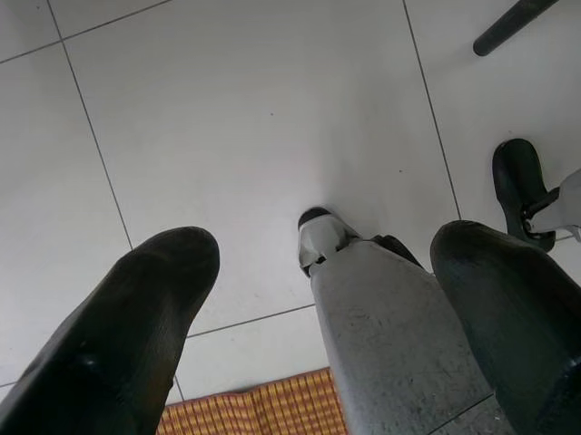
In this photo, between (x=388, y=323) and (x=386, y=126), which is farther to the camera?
(x=386, y=126)

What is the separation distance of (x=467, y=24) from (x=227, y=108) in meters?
0.41

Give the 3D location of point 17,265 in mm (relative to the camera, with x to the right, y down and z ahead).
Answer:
(-519, 89, 672)

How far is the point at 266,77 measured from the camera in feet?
1.98

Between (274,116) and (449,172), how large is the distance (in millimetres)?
306

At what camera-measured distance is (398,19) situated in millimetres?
578

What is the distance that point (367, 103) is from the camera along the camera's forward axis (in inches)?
23.53

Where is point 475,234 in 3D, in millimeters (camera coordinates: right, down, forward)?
(42, 4, 85)

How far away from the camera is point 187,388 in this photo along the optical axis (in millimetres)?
672

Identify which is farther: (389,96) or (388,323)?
(389,96)

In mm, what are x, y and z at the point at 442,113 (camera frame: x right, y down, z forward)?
(239, -170, 596)

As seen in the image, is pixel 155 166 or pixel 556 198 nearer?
pixel 556 198

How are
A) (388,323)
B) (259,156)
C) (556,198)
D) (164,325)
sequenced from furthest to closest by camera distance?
(259,156) → (556,198) → (388,323) → (164,325)

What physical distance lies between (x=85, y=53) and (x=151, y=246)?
693mm

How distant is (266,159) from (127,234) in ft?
0.93

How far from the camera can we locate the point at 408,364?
12.0 centimetres

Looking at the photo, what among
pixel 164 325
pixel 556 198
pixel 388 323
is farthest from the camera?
pixel 556 198

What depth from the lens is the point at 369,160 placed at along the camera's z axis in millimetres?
609

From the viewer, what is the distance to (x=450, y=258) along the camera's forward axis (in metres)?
0.09

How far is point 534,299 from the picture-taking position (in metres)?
0.06

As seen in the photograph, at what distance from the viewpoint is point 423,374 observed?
0.11 meters

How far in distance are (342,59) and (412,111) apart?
0.14 metres

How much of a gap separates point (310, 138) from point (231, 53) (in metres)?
0.19
